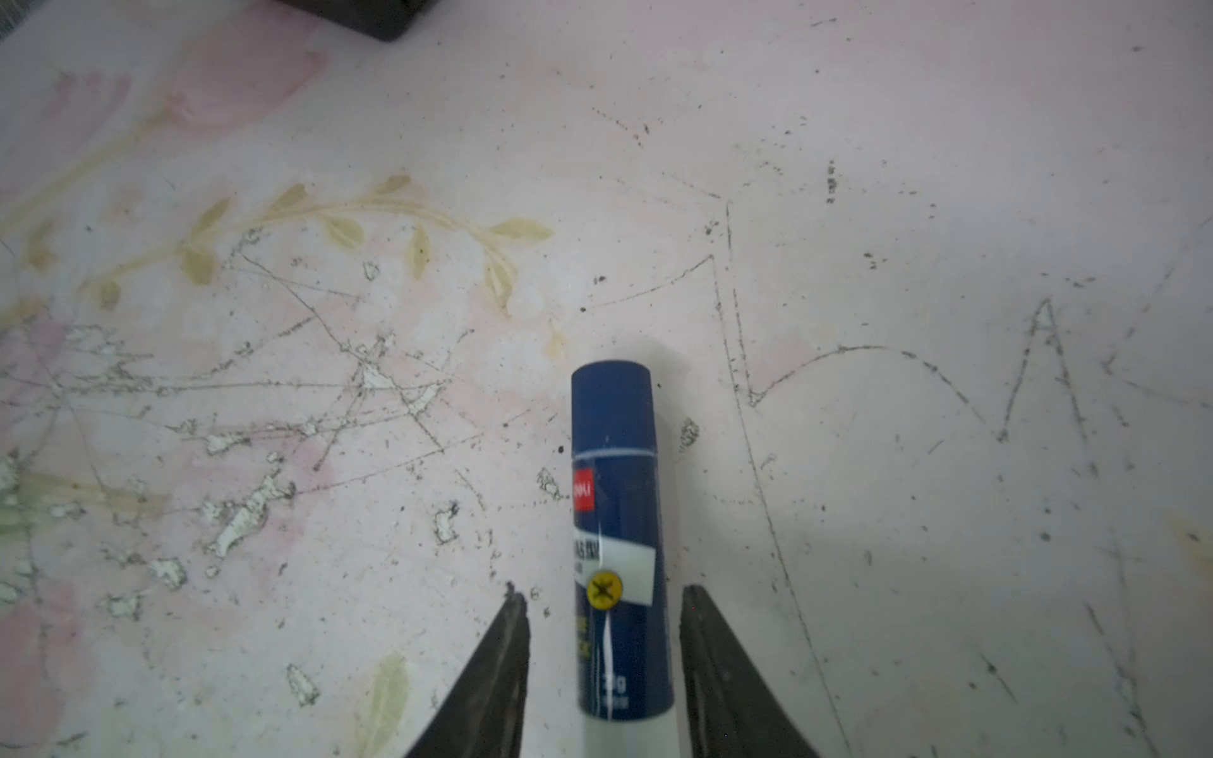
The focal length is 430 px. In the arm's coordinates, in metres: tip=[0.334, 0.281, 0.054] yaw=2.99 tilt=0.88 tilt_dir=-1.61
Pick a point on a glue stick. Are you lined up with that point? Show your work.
Glue stick: pixel (613, 524)
Going straight down, the gripper lands at: (610, 608)
Error right in the picture: about 0.001 m
Error up in the picture: about 0.018 m
Picture right, in the arm's axes = (cos(yaw), sin(yaw)) = (cos(2.99), sin(2.99)) = (-0.989, 0.151)
Picture up, in the arm's axes = (-sin(yaw), cos(yaw)) = (-0.151, -0.989)
Move = error right * picture right + error up * picture up = 0.001 * (-0.989, 0.151) + 0.018 * (-0.151, -0.989) = (-0.004, -0.018) m
New position = tip + move = (0.334, 0.281) + (-0.004, -0.018) = (0.330, 0.263) m
Length of the move = sqrt((-0.004)^2 + (-0.018)^2) = 0.018 m
Lined up (within 0.02 m)? 0.018 < 0.02, so yes
